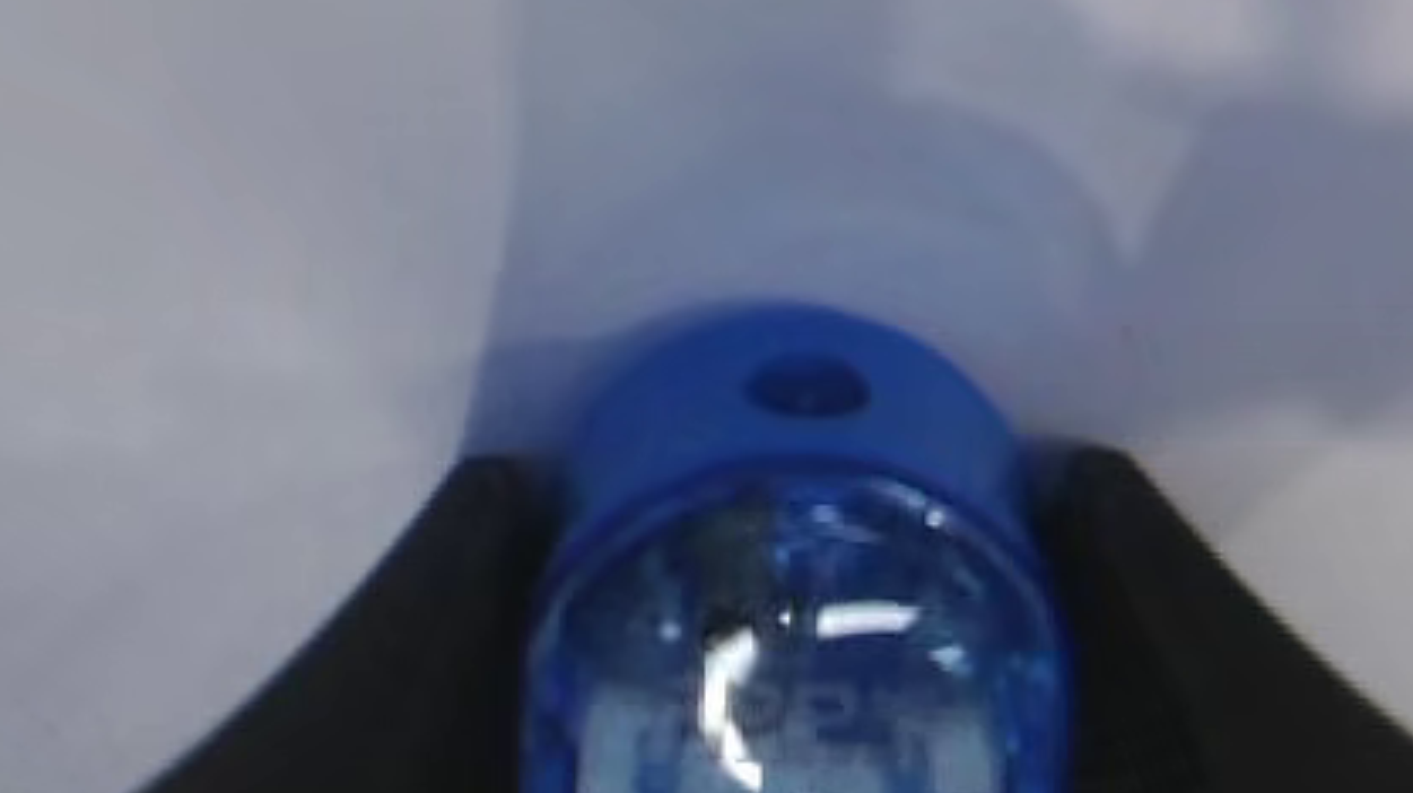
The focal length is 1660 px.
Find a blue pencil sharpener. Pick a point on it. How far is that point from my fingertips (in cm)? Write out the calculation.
Where the fingertips would meet: at (781, 502), depth ≈ 12.1 cm
Blue pencil sharpener: at (794, 638), depth ≈ 10.0 cm
Forward = object depth − fingertip depth = 10.0 − 12.1 = -2.1 cm
Right of the fingertips ≈ 0.1 cm
Down from the fingertips ≈ 0.4 cm
Distance = √(forward² + right² + down²) = √((-2.1)² + 0.1² + 0.4²) = 2.1 cm
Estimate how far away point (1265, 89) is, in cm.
10.7
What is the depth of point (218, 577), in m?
0.123
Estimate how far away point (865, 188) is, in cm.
11.0
